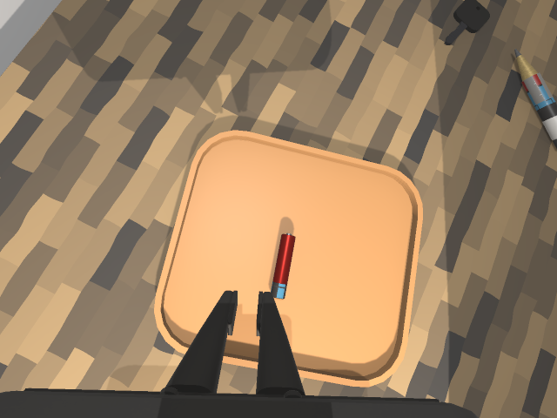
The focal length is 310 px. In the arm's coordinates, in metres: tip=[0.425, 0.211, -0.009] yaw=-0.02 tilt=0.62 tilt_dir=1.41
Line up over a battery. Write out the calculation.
Battery: at (283, 266)
Where the gripper would land, going straight down: (245, 282)
Offset right in the picture ~ 0.026 m
Offset up in the picture ~ 0.013 m
Picture right, in the arm's axes = (cos(yaw), sin(yaw)) = (cos(-0.02), sin(-0.02)) = (1.000, -0.020)
Picture up, in the arm's axes = (-sin(yaw), cos(yaw)) = (0.020, 1.000)
Move = offset right * picture right + offset up * picture up = 0.026 * (1.000, -0.020) + 0.013 * (0.020, 1.000) = (0.026, 0.012) m
Target = tip + move = (0.425, 0.211) + (0.026, 0.012) = (0.451, 0.223) m
Distance to move = sqrt(0.026**2 + 0.012**2) = 0.029 m
Lined up before moving (within 0.02 m)? 0.029 >= 0.02, so no
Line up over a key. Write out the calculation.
Key: at (468, 19)
Where the gripper would land, going straight down: (245, 282)
Offset right in the picture ~ 0.188 m
Offset up in the picture ~ 0.236 m
Picture right, in the arm's axes = (cos(yaw), sin(yaw)) = (cos(-0.02), sin(-0.02)) = (1.000, -0.020)
Picture up, in the arm's axes = (-sin(yaw), cos(yaw)) = (0.020, 1.000)
Move = offset right * picture right + offset up * picture up = 0.188 * (1.000, -0.020) + 0.236 * (0.020, 1.000) = (0.193, 0.232) m
Target = tip + move = (0.425, 0.211) + (0.193, 0.232) = (0.618, 0.443) m
Distance to move = sqrt(0.193**2 + 0.232**2) = 0.302 m
Lined up before moving (within 0.02 m)? 0.302 >= 0.02, so no
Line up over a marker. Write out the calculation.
Marker: at (539, 96)
Where the gripper would land, going straight down: (245, 282)
Offset right in the picture ~ 0.244 m
Offset up in the picture ~ 0.164 m
Picture right, in the arm's axes = (cos(yaw), sin(yaw)) = (cos(-0.02), sin(-0.02)) = (1.000, -0.020)
Picture up, in the arm's axes = (-sin(yaw), cos(yaw)) = (0.020, 1.000)
Move = offset right * picture right + offset up * picture up = 0.244 * (1.000, -0.020) + 0.164 * (0.020, 1.000) = (0.247, 0.159) m
Target = tip + move = (0.425, 0.211) + (0.247, 0.159) = (0.672, 0.370) m
Distance to move = sqrt(0.247**2 + 0.159**2) = 0.294 m
Lined up before moving (within 0.02 m)? 0.294 >= 0.02, so no
